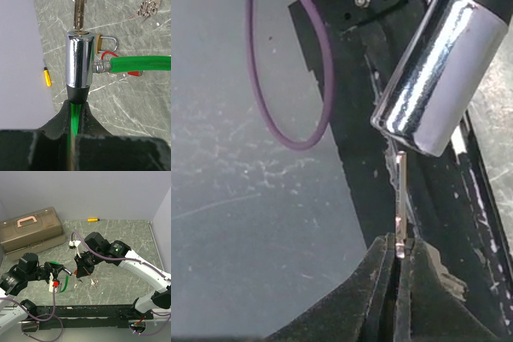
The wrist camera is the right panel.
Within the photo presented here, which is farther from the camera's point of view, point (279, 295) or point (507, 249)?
point (279, 295)

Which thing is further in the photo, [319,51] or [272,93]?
[272,93]

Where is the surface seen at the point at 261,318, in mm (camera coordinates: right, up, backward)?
(-81, -153, -558)

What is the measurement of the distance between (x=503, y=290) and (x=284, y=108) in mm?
264

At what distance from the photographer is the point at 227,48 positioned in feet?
1.81

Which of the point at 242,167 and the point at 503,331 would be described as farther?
the point at 242,167

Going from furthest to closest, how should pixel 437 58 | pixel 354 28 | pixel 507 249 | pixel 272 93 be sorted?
pixel 272 93 > pixel 354 28 > pixel 507 249 > pixel 437 58

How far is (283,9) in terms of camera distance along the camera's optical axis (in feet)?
1.65

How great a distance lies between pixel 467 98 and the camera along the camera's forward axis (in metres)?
0.13

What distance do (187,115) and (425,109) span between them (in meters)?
0.50

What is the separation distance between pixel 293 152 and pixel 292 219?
6.5 centimetres

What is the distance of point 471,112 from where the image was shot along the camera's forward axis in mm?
409

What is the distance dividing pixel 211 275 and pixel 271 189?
135mm

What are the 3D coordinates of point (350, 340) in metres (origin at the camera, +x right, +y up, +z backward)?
(0.001, -0.024, -0.075)

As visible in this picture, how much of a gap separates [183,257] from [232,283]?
0.08 meters

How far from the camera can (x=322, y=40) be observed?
478 mm

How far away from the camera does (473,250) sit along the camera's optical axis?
41.6 centimetres

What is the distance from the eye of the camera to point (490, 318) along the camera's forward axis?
41.1 centimetres

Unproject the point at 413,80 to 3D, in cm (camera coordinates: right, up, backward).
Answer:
(1.8, 2.3, -13.2)

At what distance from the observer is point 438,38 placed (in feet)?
0.42

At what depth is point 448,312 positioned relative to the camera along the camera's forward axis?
87 mm

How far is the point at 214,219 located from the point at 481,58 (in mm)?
493

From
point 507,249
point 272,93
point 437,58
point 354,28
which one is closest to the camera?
point 437,58
